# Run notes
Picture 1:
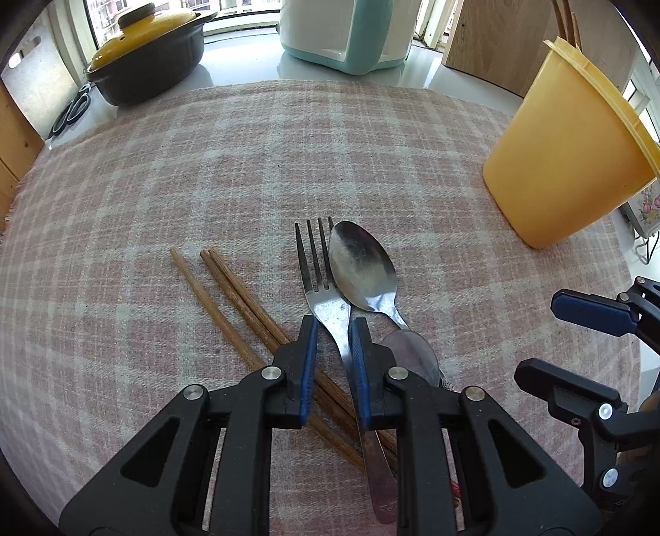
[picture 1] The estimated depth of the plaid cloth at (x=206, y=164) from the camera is 6.3 inches.
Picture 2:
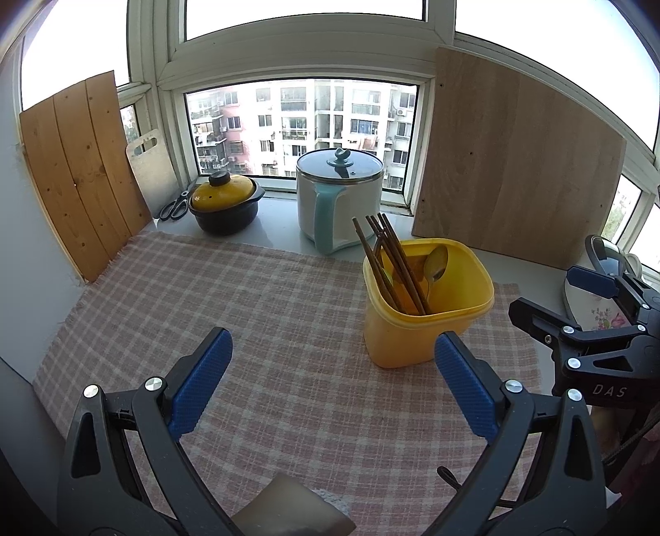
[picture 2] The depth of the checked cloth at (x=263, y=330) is 14.4 inches.
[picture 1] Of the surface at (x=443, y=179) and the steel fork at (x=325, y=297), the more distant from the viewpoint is the surface at (x=443, y=179).
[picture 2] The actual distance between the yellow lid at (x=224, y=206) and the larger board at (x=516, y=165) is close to 24.0 inches.
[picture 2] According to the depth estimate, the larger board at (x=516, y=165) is 15.5 inches from the camera.
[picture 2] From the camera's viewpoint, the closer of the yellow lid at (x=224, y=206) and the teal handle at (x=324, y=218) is the teal handle.
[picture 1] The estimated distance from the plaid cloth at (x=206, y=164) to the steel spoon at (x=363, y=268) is 5.2 inches.
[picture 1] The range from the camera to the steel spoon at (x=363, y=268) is 5.3 inches.
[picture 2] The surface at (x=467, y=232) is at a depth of 20.0 inches.
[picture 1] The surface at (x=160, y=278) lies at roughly 5.0 inches from the camera.
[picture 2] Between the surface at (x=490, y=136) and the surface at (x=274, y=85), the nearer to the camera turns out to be the surface at (x=490, y=136).
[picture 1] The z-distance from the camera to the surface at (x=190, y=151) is 6.5 inches.
